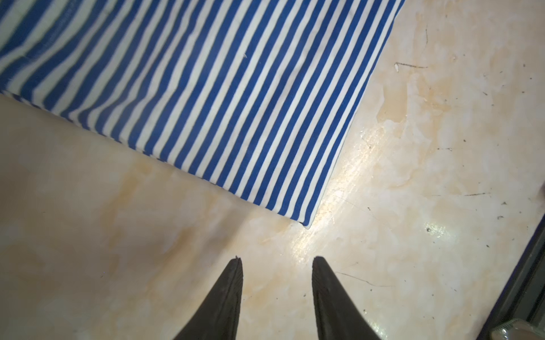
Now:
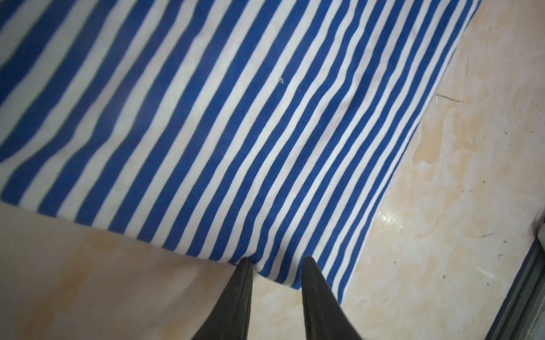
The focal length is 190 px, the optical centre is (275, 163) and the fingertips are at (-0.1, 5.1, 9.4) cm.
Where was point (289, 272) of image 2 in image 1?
[264, 197]
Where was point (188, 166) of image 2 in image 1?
[188, 114]
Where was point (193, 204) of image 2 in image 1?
[193, 140]
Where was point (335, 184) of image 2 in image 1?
[296, 130]
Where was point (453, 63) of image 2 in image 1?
[408, 35]
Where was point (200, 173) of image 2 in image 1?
[196, 119]
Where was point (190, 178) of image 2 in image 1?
[190, 122]
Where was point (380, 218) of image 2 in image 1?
[349, 167]
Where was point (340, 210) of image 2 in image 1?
[302, 150]
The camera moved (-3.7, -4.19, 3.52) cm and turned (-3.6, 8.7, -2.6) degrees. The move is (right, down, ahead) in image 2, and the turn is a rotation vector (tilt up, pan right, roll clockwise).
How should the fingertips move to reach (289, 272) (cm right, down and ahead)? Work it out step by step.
Same point in image 1: (264, 197)
Lens distortion: small
Corrected for the turn = (264, 197) rotated by (3.6, -8.7, 2.6) degrees = (234, 184)
Shift in y = 184 - 272 = -88 px
Pixels from centre = 184 - 163 = 21 px
Depth = (focal length * move down - pixels from centre * move ahead) / shift = (190 * (-4.19) - 21 * 3.52) / (-88) = (-796.1 - 73.92) / (-88) = -870.02 / (-88) = 9.9 cm
Right of the camera: about 0.7 cm
Down from the camera: about 5.3 cm
Offset = (right, down, depth) - fingertips = (0.7, 5.3, 9.9) - (-0.1, 5.1, 9.4) = (0.8, 0.2, 0.5) cm
Is that point where the fingertips would close? yes
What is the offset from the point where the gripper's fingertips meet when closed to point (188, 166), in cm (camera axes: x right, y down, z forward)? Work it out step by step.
Same point in image 1: (188, 114)
Lens distortion: small
Corrected for the turn = (188, 114) rotated by (3.6, -8.7, 2.6) degrees = (151, 91)
Shift in y = 91 - 166 = -75 px
Pixels from centre = 91 - 163 = -72 px
Depth = (focal length * move down - pixels from centre * move ahead) / shift = (190 * (-4.19) - (-72) * 3.52) / (-75) = (-796.1 - (-253.44)) / (-75) = -542.66 / (-75) = 7.2 cm
Right of the camera = (x - centre x) * depth / focal length = (188 - 275) * 7.2 / 190 = -3.3 cm
Down from the camera = (y - centre y) * depth / focal length = (166 - 163) * 7.2 / 190 = 0.1 cm
Offset = (right, down, depth) - fingertips = (-3.3, 0.1, 7.2) - (-0.1, 5.1, 9.4) = (-3.2, -5.0, -2.2) cm
Is that point where the fingertips would close? no
